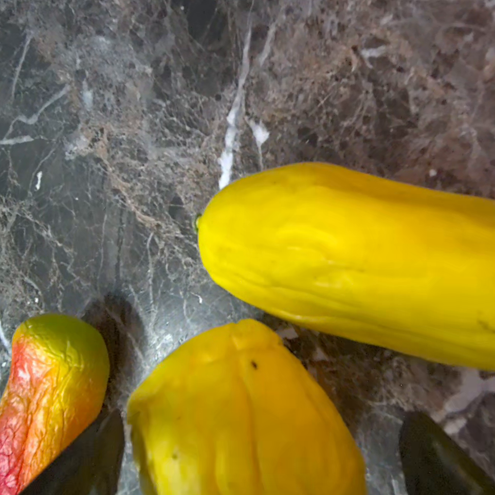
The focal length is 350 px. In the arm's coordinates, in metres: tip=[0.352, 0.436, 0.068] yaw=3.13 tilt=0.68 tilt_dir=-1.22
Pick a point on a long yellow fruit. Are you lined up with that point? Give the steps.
Long yellow fruit: pixel (445, 277)
Where the gripper would land, going straight down: (259, 426)
Gap right in the image: about 0.048 m
Gap up in the image: about 0.037 m
Image right, in the arm's axes = (cos(yaw), sin(yaw)) = (cos(3.13), sin(3.13)) = (-1.000, 0.012)
Image up, in the arm's axes = (-sin(yaw), cos(yaw)) = (-0.012, -1.000)
Move = gap right * image right + gap up * image up = 0.048 * (-1.000, 0.012) + 0.037 * (-0.012, -1.000) = (-0.048, -0.036) m
New position = tip + move = (0.352, 0.436) + (-0.048, -0.036) = (0.304, 0.400) m
Length of the move = sqrt((-0.048)^2 + (-0.036)^2) = 0.060 m
Lined up (within 0.02 m)? 0.060 >= 0.02, so no
